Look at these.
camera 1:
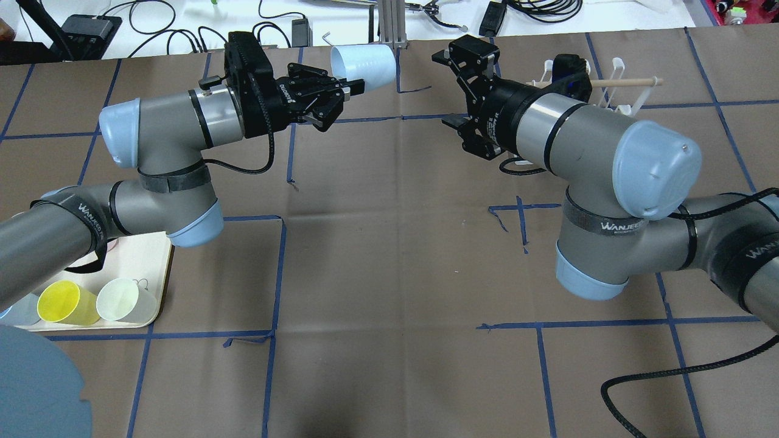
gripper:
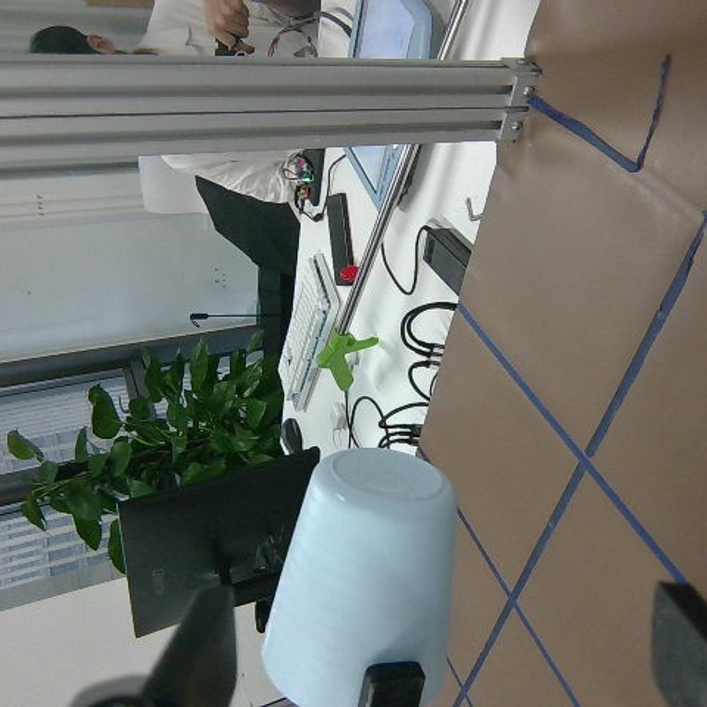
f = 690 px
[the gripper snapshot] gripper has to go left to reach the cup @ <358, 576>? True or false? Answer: true
